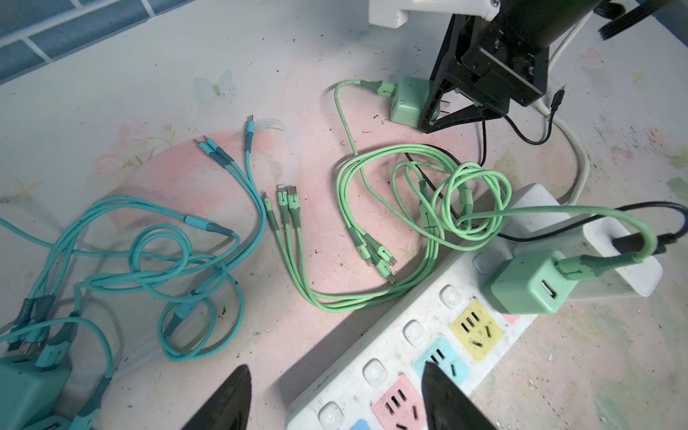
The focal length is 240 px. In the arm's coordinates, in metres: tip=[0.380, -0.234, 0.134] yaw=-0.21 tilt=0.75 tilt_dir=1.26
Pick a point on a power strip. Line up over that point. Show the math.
Power strip: at (394, 349)
Spot straight below the gripper: (319, 339)
Gap right in the image ≈ 0.056 m
Gap up in the image ≈ -0.005 m
Image right, in the arm's axes = (cos(yaw), sin(yaw)) = (cos(-0.21), sin(-0.21)) = (0.978, -0.208)
Image up, in the arm's axes = (-sin(yaw), cos(yaw)) = (0.208, 0.978)
Move = gap right × image right + gap up × image up = 0.056 × (0.978, -0.208) + (-0.005) × (0.208, 0.978) = (0.054, -0.017) m
Goal = tip + move = (0.380, -0.234) + (0.054, -0.017) = (0.434, -0.251) m
Distance to move = √(0.054² + (-0.017)²) = 0.057 m
Lined up before the move (within 0.02 m)? 0.057 ≥ 0.02, so no
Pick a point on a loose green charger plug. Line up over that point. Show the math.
Loose green charger plug: at (406, 100)
Spot straight below the gripper: (319, 339)
Gap right in the image ≈ 0.085 m
Gap up in the image ≈ 0.214 m
Image right, in the arm's axes = (cos(yaw), sin(yaw)) = (cos(-0.21), sin(-0.21)) = (0.978, -0.208)
Image up, in the arm's axes = (-sin(yaw), cos(yaw)) = (0.208, 0.978)
Move = gap right × image right + gap up × image up = 0.085 × (0.978, -0.208) + 0.214 × (0.208, 0.978) = (0.128, 0.192) m
Goal = tip + move = (0.380, -0.234) + (0.128, 0.192) = (0.508, -0.042) m
Distance to move = √(0.128² + 0.192²) = 0.231 m
Lined up before the move (within 0.02 m)? 0.231 ≥ 0.02, so no
